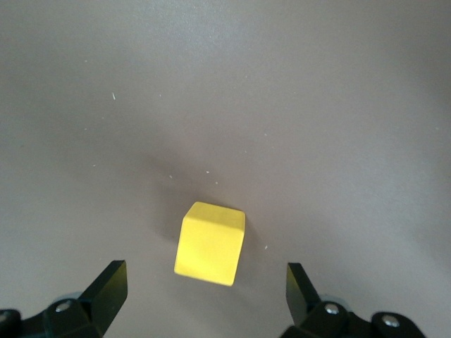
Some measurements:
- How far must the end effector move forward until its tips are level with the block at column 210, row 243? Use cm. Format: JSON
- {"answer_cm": 4.2}
